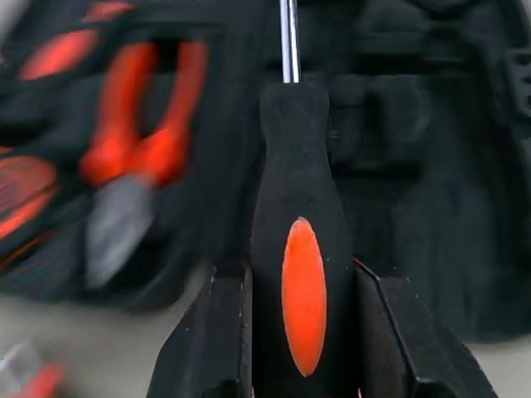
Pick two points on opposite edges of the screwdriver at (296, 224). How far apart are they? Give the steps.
Actual size ~ 2.0 cm
Endpoints: (253, 226), (346, 223)
Size in pixels = sqrt((346 - 253)**2 + (226 - 223)**2) = 93 px
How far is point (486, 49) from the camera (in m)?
0.213
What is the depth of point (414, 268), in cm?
16.0
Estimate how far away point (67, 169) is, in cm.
19.5
